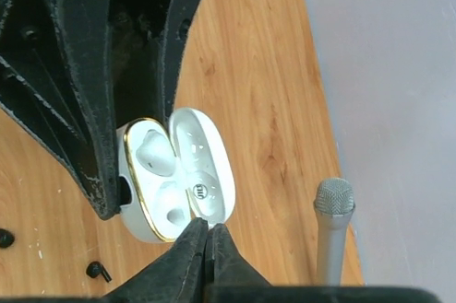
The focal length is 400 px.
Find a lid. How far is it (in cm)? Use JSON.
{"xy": [197, 141], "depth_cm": 16.7}
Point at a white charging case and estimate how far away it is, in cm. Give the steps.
Location: (174, 167)
Edge pixels: (129, 187), (227, 161)
Size in pixels = √((227 − 129)² + (187 − 161)²) = 101 px
Real size ≈ 4.1 cm
Distance = focal length × real size ÷ size in pixels = 400 × 4.1 ÷ 101 = 16.2 cm
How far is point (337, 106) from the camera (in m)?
0.70
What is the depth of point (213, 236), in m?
0.12
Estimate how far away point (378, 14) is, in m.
0.62
